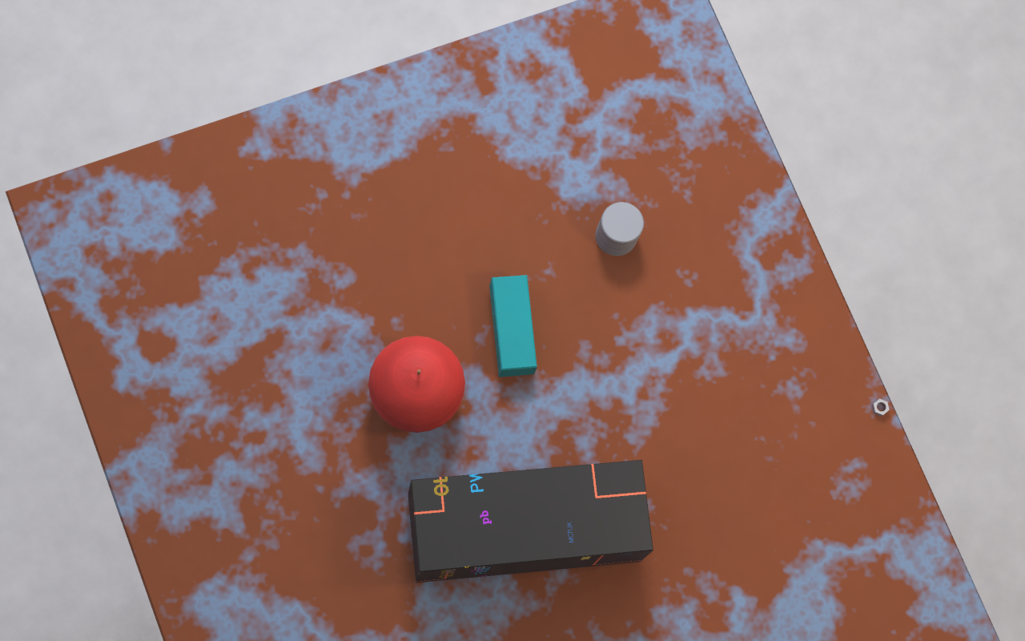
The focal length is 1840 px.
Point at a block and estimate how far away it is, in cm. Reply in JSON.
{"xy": [512, 326], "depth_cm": 158.8}
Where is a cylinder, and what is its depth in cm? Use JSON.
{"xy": [619, 228], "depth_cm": 160.7}
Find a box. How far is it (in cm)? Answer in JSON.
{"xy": [529, 521], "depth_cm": 150.2}
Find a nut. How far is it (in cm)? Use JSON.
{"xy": [884, 405], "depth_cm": 162.5}
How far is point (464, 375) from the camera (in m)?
1.557
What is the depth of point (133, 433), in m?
1.562
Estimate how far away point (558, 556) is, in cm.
149.7
